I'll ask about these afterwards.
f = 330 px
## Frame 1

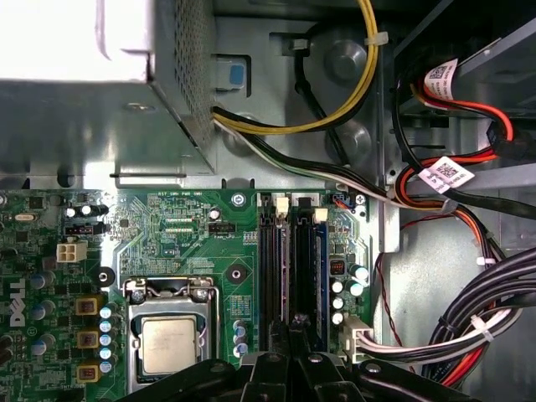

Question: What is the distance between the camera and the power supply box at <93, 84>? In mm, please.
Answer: 52

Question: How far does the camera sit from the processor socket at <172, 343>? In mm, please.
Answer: 185

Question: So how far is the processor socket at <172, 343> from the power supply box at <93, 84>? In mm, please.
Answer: 166

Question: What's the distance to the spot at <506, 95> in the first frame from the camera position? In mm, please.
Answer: 170

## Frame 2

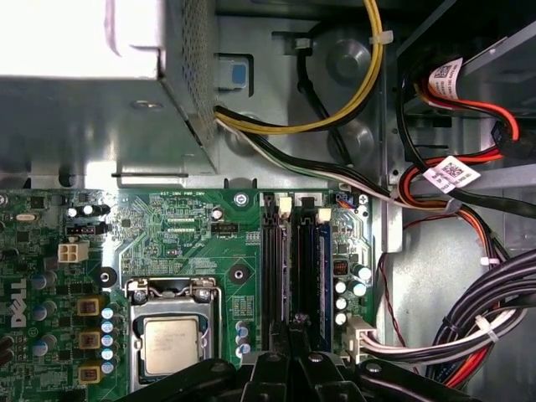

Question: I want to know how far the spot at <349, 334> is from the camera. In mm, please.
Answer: 185

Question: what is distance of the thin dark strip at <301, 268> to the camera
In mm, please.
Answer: 187

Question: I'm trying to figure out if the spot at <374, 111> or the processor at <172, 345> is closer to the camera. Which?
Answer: processor at <172, 345>

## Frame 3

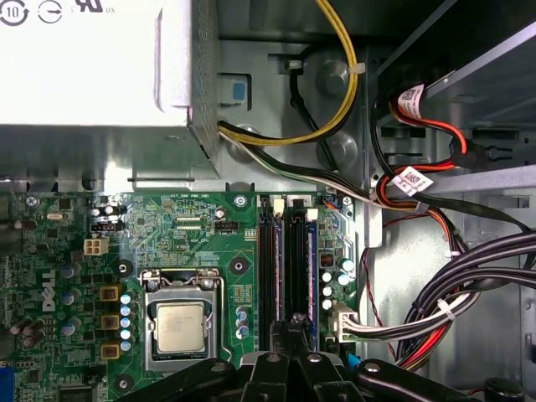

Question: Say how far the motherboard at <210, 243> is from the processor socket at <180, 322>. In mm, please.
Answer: 54

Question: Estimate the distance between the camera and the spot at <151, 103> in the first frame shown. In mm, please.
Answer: 63

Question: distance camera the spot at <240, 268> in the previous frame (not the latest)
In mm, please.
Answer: 193

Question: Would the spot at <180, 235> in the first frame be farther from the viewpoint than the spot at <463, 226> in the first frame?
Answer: no

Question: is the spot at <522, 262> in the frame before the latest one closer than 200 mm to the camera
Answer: yes

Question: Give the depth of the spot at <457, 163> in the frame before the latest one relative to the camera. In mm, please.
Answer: 121

